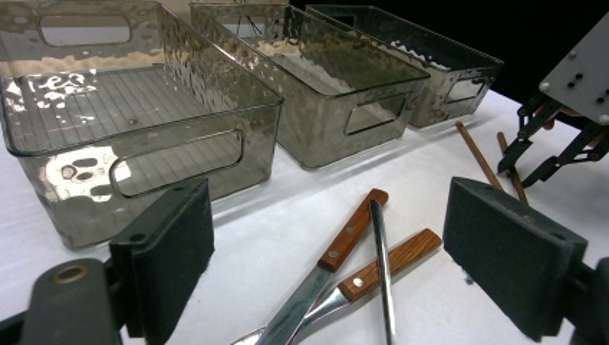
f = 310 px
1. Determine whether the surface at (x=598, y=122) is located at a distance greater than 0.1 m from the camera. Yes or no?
yes
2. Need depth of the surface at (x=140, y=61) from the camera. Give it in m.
0.385 m
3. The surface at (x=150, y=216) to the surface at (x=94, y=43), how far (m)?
0.374 m
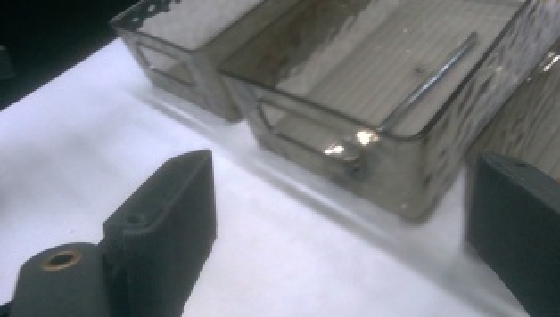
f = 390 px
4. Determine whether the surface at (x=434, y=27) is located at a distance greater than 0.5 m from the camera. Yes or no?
no
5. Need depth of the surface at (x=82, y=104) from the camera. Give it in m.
0.448 m
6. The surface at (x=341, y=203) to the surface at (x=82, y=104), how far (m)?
0.337 m
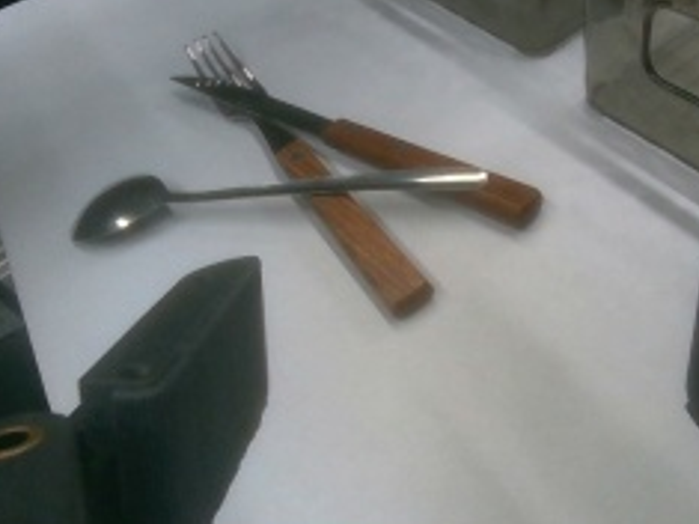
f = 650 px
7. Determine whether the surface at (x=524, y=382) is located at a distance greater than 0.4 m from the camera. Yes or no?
no
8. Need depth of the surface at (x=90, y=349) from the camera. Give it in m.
0.252 m
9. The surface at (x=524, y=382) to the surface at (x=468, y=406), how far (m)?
0.019 m
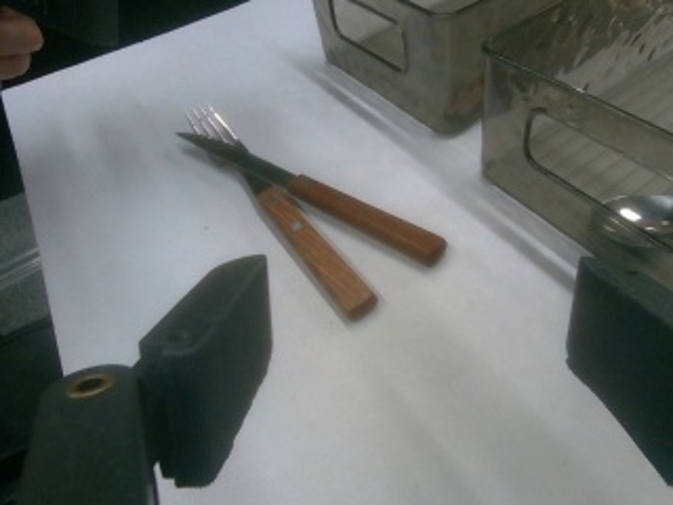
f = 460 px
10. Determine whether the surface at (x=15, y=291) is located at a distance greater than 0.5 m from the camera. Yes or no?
yes
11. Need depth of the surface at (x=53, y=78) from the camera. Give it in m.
0.426 m
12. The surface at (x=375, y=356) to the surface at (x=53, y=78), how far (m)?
0.402 m
